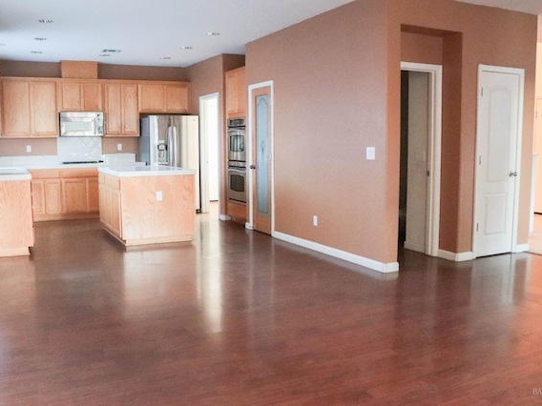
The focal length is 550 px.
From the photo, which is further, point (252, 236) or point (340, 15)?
point (252, 236)

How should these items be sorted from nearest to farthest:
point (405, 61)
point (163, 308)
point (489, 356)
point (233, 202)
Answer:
point (489, 356), point (163, 308), point (405, 61), point (233, 202)

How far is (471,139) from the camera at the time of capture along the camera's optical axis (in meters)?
5.71

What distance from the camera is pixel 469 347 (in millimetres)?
3379

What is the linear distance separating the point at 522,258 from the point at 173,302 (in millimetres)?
3805

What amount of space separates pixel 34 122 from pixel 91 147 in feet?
3.45

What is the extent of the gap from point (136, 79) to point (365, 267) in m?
6.23

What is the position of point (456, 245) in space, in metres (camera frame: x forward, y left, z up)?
(5.76, -1.93, -0.44)

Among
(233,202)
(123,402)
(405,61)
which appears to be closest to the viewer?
(123,402)

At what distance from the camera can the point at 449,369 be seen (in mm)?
3058

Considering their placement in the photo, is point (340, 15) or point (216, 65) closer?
point (340, 15)

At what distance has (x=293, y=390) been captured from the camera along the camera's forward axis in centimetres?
280

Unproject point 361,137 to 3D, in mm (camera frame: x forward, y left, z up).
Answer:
(5483, -893, 648)

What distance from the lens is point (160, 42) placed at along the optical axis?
763 cm

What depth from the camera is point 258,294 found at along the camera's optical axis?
4.54 m

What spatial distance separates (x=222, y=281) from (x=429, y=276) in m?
1.91

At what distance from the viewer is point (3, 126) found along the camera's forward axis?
8.73 metres

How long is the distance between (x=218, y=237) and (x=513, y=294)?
12.4ft

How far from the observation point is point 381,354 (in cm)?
328

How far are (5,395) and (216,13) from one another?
4444 millimetres

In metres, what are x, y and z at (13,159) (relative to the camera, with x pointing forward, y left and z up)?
(9.21, 4.33, 0.73)

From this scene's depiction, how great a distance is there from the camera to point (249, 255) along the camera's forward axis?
6051mm
